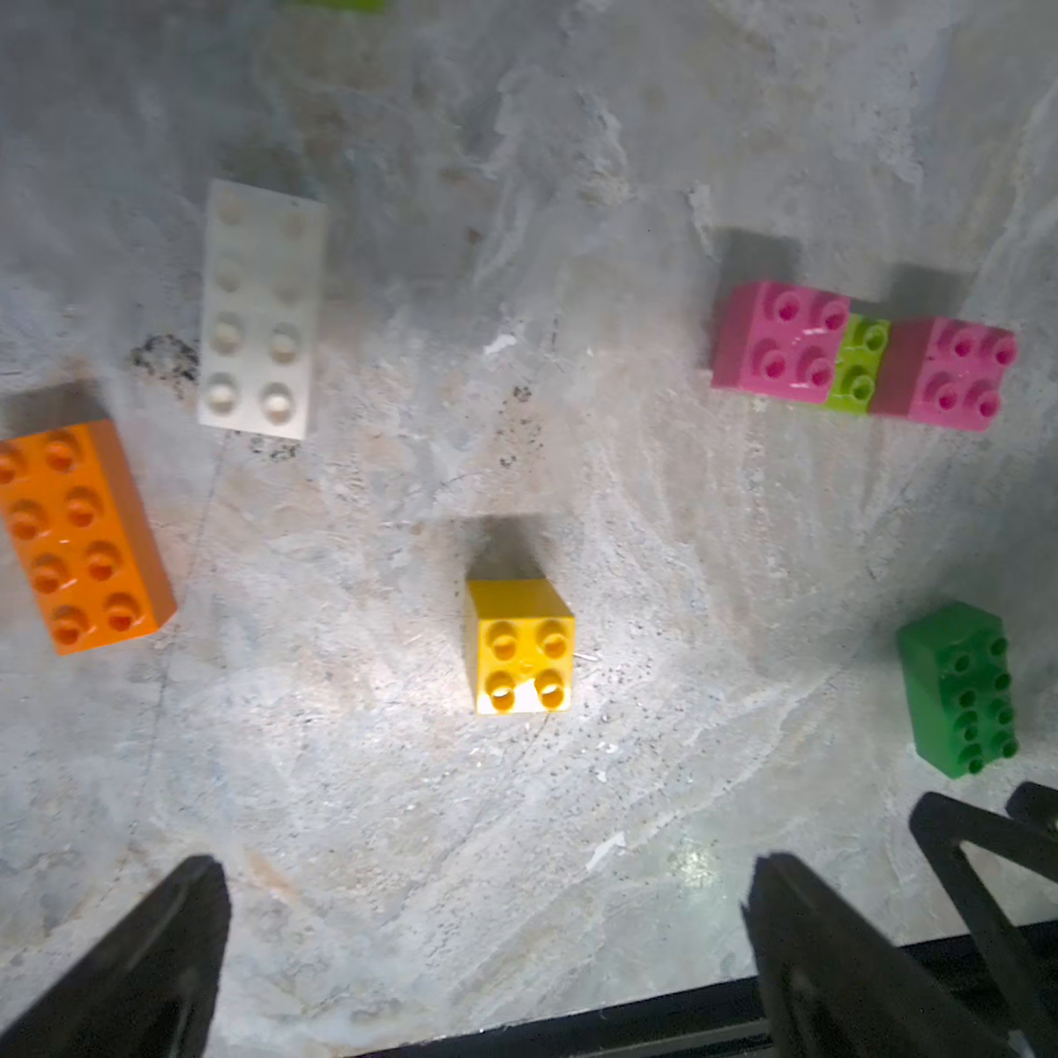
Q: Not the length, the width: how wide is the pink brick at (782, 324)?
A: Edge to edge, the pink brick at (782, 324) spans 3.8 centimeters.
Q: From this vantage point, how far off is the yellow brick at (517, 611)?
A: The yellow brick at (517, 611) sits 19.7 centimeters from the camera.
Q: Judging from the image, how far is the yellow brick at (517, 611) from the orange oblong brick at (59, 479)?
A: Straight-line distance, the yellow brick at (517, 611) to the orange oblong brick at (59, 479): 14.5 centimeters.
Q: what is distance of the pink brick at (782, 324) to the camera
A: Along the camera's viewing axis, the pink brick at (782, 324) is 18.8 centimeters out.
